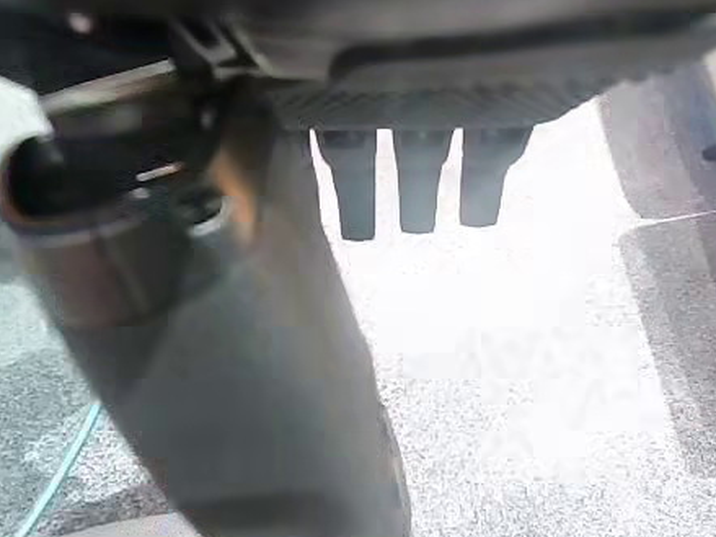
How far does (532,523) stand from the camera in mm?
530

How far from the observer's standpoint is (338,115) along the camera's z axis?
0.211 feet

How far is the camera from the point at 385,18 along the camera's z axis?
0.160ft

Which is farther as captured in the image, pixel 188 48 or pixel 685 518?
pixel 685 518

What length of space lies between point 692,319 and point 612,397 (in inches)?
5.86

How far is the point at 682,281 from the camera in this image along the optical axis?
61.4 centimetres

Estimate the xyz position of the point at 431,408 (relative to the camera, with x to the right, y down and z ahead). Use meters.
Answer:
(0.084, 0.161, 0.565)

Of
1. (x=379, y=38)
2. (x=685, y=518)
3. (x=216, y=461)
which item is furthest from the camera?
(x=685, y=518)

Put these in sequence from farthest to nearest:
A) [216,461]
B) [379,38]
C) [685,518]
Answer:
[685,518]
[216,461]
[379,38]

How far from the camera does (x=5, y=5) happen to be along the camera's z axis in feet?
0.169

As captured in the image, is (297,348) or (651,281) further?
(651,281)

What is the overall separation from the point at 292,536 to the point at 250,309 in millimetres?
42

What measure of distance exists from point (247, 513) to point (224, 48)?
66mm

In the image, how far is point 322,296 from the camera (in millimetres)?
68

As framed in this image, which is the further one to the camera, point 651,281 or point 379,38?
point 651,281

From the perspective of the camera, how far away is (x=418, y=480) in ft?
1.786

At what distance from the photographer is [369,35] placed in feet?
0.165

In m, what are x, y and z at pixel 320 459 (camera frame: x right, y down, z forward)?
(-0.006, 0.028, 0.074)

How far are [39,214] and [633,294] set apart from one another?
0.673 metres

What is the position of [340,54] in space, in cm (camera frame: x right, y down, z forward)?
(-0.2, -2.3, 5.3)

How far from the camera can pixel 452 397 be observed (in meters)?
0.569

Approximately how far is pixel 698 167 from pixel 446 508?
561 mm
